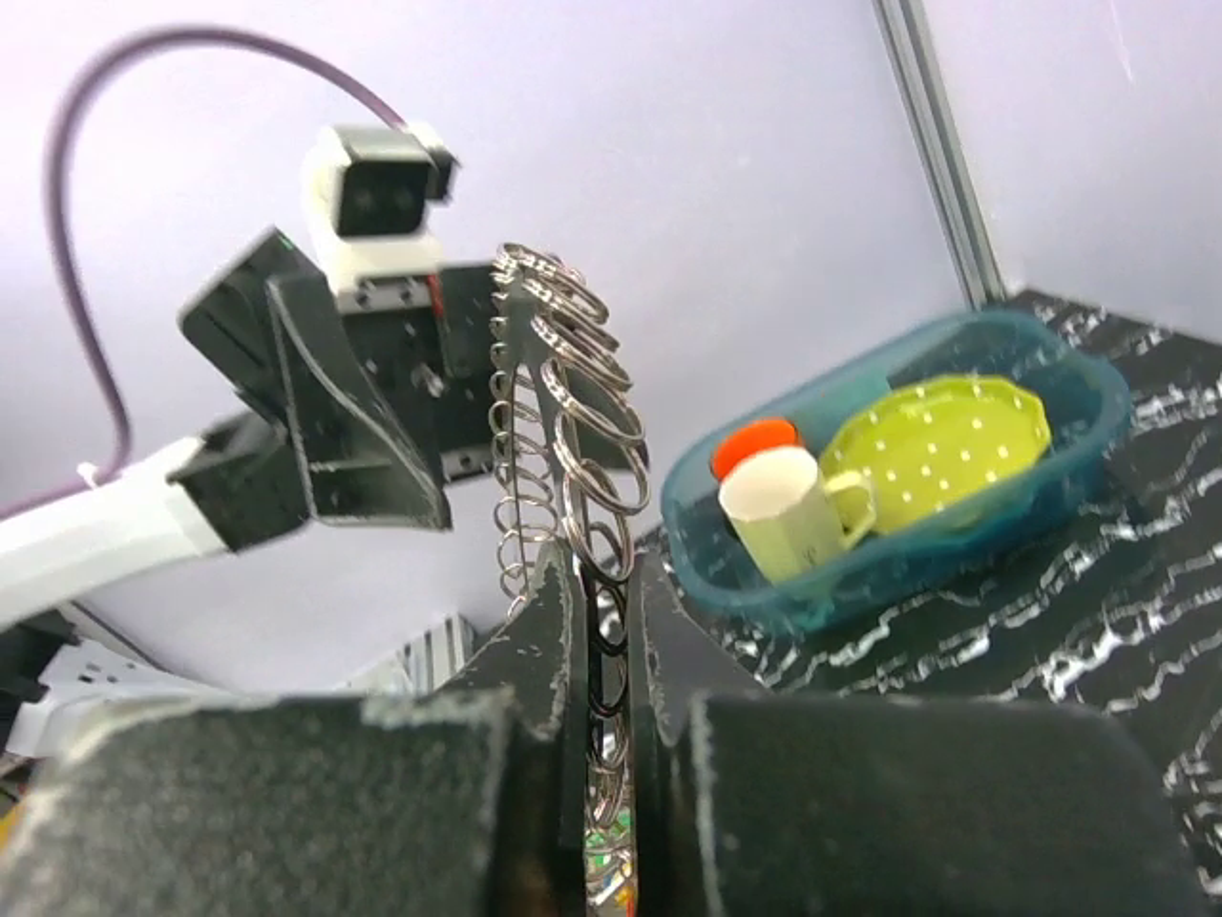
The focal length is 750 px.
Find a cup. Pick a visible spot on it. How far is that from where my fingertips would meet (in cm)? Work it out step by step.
Where the fingertips would meet: pixel (609, 564), depth ≈ 14.9 cm
Cup: pixel (774, 497), depth ≈ 58.2 cm
Forward = object depth − fingertip depth = 58.2 − 14.9 = 43.3 cm
Right of the fingertips ≈ 12.3 cm
Down from the fingertips ≈ 0.5 cm
Total distance = √(forward² + right² + down²) = √(43.3² + 12.3² + 0.5²) = 45.0 cm
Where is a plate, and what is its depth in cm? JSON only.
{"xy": [948, 438], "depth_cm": 65.9}
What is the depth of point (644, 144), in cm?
72.0
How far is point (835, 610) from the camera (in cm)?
60.7
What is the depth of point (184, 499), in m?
0.395
